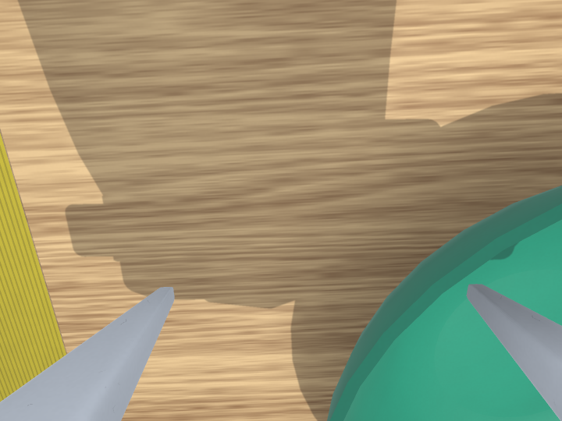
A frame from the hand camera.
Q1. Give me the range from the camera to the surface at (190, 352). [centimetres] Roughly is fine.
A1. 14 centimeters

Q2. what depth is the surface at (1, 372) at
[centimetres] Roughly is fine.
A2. 122 centimeters

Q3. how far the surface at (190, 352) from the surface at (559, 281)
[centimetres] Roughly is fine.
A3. 14 centimeters

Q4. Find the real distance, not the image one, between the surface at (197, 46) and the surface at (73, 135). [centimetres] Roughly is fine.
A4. 5 centimeters

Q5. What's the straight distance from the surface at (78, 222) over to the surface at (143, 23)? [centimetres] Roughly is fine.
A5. 7 centimeters

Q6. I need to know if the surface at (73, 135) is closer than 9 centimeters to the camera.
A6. No

